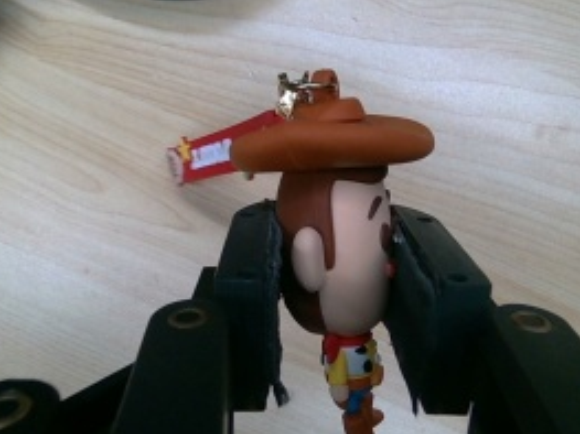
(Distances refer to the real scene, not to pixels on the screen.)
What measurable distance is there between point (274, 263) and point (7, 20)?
229 millimetres

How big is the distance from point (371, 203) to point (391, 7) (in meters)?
0.17

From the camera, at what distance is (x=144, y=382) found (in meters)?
0.06

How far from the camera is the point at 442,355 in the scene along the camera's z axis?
0.08 meters

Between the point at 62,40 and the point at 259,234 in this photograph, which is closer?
the point at 259,234

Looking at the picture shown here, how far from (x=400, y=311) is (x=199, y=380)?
4.4cm

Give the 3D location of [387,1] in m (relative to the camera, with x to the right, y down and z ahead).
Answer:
(0.047, -0.104, 0.233)

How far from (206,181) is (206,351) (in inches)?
6.88

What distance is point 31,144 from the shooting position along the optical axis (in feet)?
0.78

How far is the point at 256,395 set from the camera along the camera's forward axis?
0.08 m

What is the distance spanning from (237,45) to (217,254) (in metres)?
0.10

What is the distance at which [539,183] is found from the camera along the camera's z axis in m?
0.23

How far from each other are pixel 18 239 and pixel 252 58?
14.5 cm

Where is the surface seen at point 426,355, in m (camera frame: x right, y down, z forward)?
(0.022, 0.023, 0.078)

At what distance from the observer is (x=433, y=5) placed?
23.2 centimetres

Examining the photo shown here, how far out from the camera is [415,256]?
0.09 metres

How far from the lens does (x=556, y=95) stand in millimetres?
230

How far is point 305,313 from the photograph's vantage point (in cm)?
9.6

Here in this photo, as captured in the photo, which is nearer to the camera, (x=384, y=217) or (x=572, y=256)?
(x=384, y=217)

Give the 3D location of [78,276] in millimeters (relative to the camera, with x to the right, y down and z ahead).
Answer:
(-104, 29, 235)
